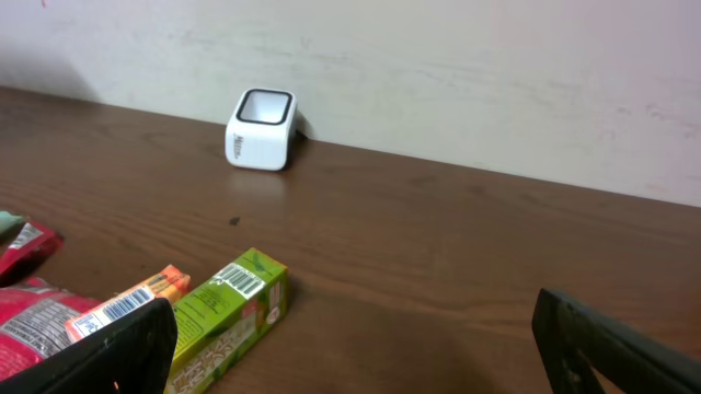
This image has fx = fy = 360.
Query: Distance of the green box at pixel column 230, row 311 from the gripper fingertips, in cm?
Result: about 15.6cm
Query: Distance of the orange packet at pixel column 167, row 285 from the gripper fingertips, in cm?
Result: about 19.3cm
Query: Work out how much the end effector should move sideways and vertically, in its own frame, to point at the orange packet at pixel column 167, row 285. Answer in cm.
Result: 12.4cm to the left; 8.5cm down
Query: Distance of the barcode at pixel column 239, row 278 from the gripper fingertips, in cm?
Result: about 17.4cm
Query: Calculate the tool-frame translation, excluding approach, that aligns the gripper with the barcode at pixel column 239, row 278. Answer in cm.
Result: 7.7cm to the left; 8.6cm down
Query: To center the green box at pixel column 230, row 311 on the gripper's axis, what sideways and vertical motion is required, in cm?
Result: 7.5cm to the left; 9.0cm down
